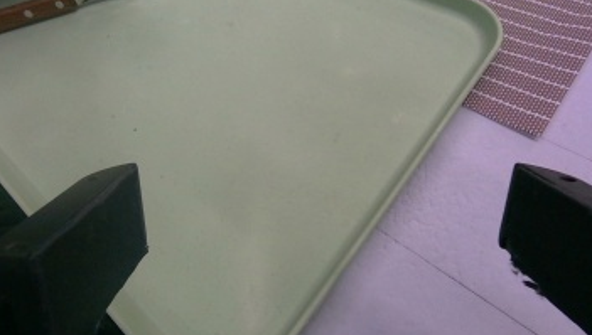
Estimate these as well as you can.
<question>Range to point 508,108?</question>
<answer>It's roughly 0.206 metres from the lens.</answer>
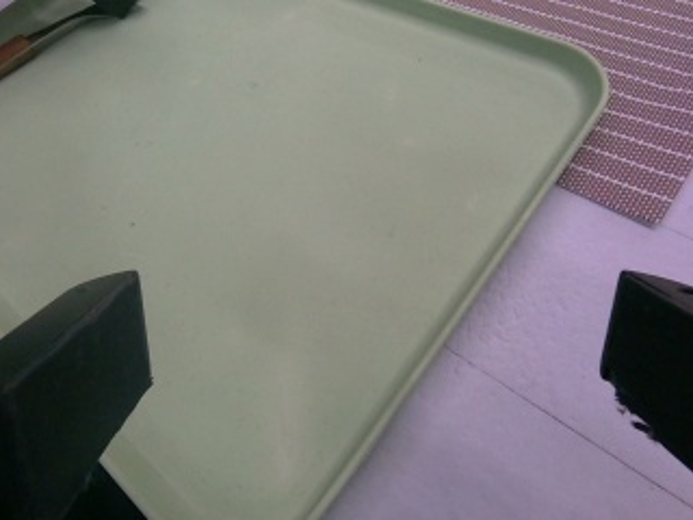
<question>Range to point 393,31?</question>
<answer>It's roughly 0.267 metres from the lens.</answer>
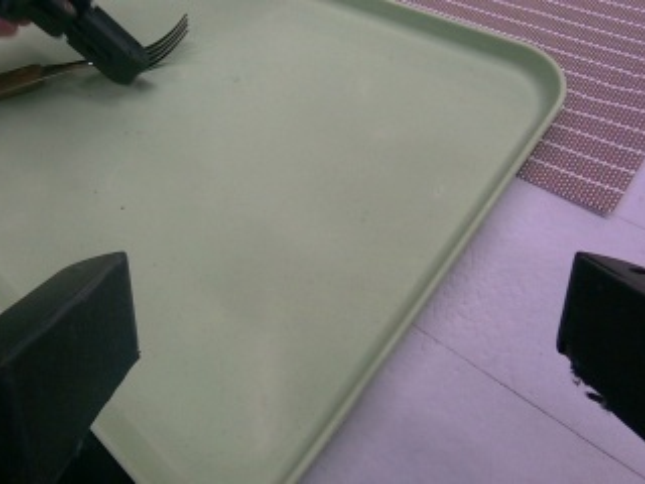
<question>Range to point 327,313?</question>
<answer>It's roughly 0.186 metres from the lens.</answer>
